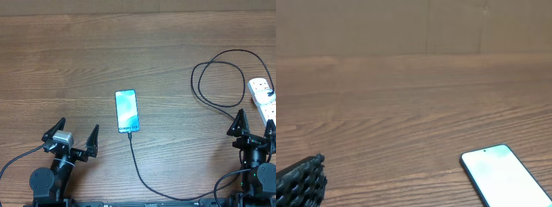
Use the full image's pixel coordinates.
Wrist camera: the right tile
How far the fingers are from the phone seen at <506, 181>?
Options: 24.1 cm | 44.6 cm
24.1 cm
